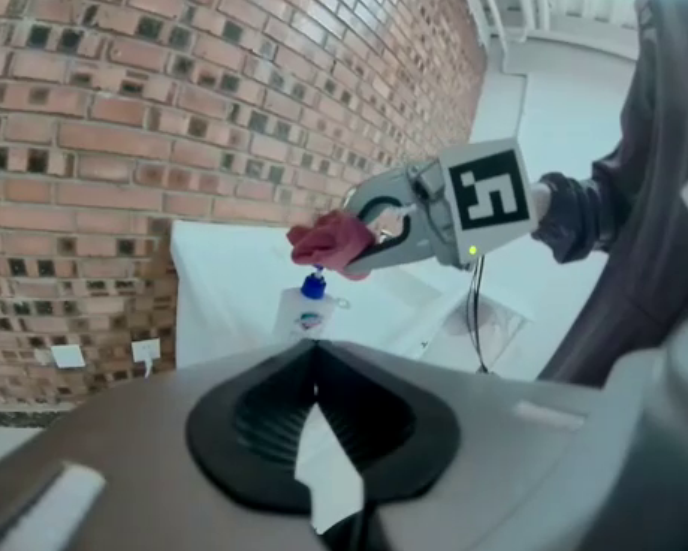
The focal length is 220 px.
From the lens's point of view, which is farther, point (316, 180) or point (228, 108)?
point (316, 180)

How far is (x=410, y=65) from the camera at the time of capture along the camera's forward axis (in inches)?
28.24

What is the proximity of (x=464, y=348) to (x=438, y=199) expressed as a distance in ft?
4.70

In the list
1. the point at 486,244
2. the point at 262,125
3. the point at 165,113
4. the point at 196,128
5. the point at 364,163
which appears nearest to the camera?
the point at 486,244

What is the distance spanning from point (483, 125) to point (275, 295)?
209.1 cm

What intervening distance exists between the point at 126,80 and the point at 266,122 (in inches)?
13.59

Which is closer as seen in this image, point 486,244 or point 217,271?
point 486,244

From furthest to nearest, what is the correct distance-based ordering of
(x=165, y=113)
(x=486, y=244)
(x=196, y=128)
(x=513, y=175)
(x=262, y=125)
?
1. (x=262, y=125)
2. (x=196, y=128)
3. (x=165, y=113)
4. (x=486, y=244)
5. (x=513, y=175)

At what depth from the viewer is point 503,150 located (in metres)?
0.13

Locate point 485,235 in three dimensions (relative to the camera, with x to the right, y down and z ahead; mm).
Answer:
(108, -27, 159)

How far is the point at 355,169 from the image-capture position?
80.8 centimetres

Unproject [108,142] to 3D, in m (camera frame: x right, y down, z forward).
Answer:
(-0.461, -0.245, 0.251)

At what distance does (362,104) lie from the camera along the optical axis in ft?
2.17

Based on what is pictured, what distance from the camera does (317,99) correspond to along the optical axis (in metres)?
0.54

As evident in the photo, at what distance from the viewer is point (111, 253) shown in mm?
363

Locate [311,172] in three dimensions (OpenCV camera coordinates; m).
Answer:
(-0.099, -0.329, 0.670)

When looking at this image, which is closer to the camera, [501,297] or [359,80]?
[359,80]

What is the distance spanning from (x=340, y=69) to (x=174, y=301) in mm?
874

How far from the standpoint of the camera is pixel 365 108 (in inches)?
26.82

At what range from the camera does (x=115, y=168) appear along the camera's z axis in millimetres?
288

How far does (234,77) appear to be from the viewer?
352 millimetres

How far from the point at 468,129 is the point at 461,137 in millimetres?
188

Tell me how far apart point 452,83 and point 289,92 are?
1.19 meters
